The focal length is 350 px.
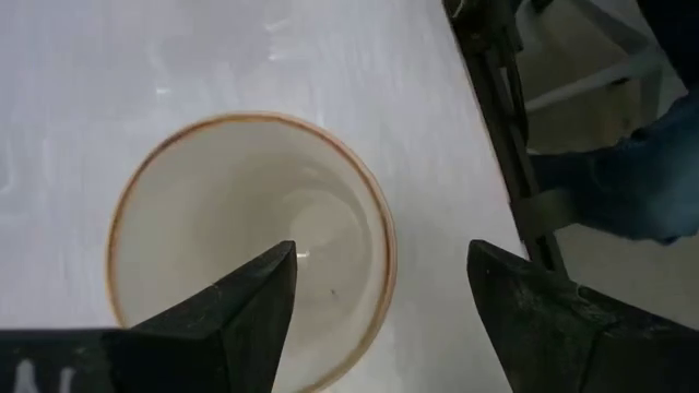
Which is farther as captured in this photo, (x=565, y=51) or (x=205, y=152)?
(x=565, y=51)

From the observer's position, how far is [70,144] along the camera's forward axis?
24.2 centimetres

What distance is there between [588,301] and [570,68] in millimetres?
1079

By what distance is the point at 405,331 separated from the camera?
0.22m

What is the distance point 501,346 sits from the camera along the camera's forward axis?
89mm

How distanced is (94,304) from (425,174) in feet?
0.77

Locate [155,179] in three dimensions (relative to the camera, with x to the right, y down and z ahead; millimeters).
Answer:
(-66, -7, 118)

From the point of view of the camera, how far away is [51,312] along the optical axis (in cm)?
23.1

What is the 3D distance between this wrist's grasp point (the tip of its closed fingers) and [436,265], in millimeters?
124

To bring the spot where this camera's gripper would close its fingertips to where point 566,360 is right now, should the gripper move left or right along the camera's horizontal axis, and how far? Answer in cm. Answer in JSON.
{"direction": "right", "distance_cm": 3.0}

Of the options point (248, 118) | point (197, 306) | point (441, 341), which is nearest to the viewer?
point (197, 306)

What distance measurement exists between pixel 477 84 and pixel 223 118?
0.584 ft

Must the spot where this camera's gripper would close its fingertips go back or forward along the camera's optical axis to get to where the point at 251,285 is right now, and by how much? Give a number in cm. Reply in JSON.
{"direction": "back", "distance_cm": 3.5}

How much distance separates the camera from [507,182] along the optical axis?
228 mm

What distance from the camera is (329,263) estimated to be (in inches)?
8.54

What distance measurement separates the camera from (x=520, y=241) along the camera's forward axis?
223 millimetres

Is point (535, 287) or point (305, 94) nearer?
point (535, 287)

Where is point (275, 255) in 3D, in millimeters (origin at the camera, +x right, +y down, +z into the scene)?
(-20, 15, 93)

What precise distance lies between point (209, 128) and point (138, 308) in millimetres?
64

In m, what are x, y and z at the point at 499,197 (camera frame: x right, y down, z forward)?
(0.094, -0.002, 0.226)

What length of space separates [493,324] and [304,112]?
0.604 feet

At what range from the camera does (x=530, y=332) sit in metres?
0.08

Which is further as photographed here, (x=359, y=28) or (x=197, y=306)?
(x=359, y=28)

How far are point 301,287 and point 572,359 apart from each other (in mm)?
168

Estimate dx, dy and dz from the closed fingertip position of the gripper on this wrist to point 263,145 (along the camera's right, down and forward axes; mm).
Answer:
(-43, -39, 20)

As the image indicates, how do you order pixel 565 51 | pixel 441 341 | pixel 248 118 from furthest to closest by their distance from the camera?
1. pixel 565 51
2. pixel 441 341
3. pixel 248 118

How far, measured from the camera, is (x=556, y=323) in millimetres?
68
